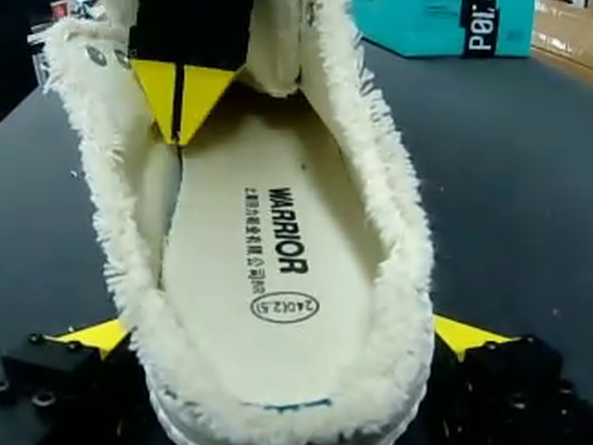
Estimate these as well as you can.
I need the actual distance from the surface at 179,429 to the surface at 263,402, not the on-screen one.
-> 19 millimetres
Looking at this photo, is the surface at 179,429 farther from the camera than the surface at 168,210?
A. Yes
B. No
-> B
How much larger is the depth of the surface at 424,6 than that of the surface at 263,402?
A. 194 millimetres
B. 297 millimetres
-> B
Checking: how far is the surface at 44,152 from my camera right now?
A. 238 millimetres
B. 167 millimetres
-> A
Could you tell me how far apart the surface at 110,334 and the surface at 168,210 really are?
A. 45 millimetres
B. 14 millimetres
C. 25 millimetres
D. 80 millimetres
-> A
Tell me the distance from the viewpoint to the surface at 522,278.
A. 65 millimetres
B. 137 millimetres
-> B
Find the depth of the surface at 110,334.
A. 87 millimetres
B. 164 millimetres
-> A
